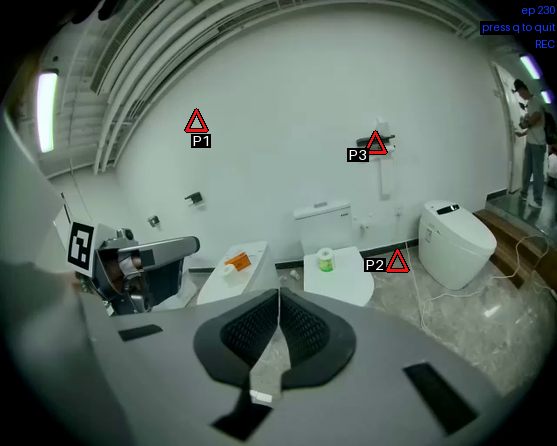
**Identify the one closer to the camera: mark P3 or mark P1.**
Mark P3.

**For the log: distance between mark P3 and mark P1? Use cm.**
About 161.5 cm.

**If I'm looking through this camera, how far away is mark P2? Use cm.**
About 101.4 cm.

